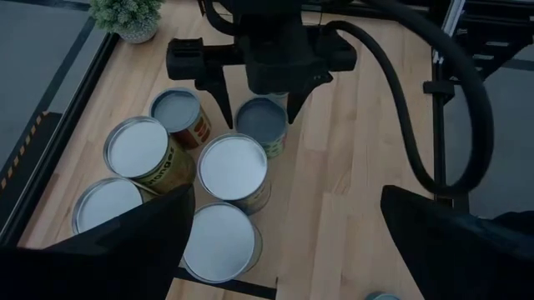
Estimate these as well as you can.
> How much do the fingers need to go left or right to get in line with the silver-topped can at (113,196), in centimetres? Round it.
16 cm left
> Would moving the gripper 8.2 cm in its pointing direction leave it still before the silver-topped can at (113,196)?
yep
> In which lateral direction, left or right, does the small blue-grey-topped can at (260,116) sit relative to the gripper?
left
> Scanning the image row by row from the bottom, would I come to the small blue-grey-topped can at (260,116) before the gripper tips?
nope
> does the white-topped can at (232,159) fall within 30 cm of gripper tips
yep
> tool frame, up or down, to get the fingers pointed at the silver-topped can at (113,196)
down
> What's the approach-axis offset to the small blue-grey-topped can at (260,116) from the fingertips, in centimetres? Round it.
about 23 cm
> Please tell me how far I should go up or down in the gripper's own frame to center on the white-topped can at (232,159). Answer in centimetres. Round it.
4 cm down
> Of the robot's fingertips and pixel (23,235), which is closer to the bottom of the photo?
pixel (23,235)
